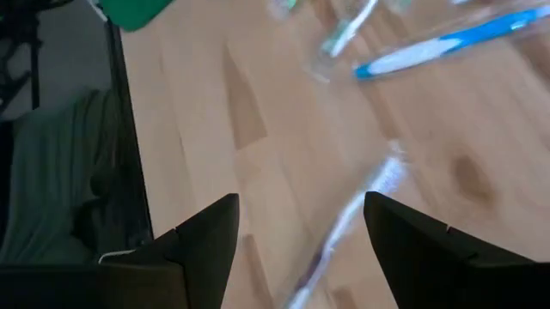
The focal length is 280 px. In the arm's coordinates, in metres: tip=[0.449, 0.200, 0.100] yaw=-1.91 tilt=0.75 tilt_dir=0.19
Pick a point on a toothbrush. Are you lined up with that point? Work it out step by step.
Toothbrush: pixel (426, 51)
Going straight down, the gripper lands at: (355, 214)
Offset right in the picture ≈ 0.058 m
Offset up in the picture ≈ 0.113 m
Picture right, in the arm's axes = (cos(yaw), sin(yaw)) = (cos(-1.91), sin(-1.91)) = (-0.333, -0.943)
Picture up, in the arm's axes = (-sin(yaw), cos(yaw)) = (0.943, -0.333)
Move = offset right · picture right + offset up · picture up = 0.058 · (-0.333, -0.943) + 0.113 · (0.943, -0.333) = (0.087, -0.092) m
Goal = tip + move = (0.449, 0.200) + (0.087, -0.092) = (0.536, 0.108) m
Distance to move = √(0.087² + (-0.092)²) = 0.127 m
Lined up (within 0.02 m)? 0.127 ≥ 0.02, so no
